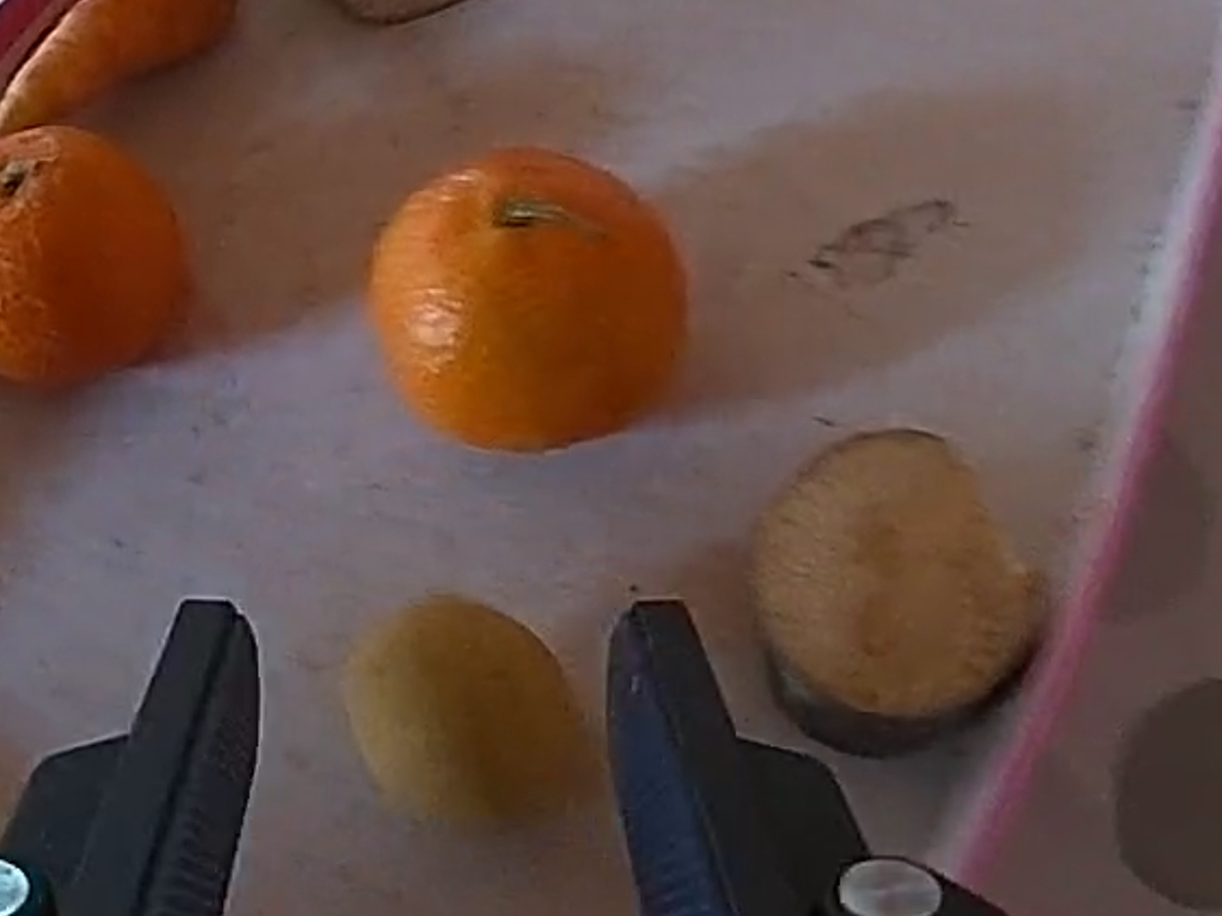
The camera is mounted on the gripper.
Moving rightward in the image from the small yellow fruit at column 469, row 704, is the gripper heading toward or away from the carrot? away from
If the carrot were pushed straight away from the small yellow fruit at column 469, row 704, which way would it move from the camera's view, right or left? left
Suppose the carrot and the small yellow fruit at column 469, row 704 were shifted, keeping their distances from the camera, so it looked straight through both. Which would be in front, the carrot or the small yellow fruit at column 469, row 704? the small yellow fruit
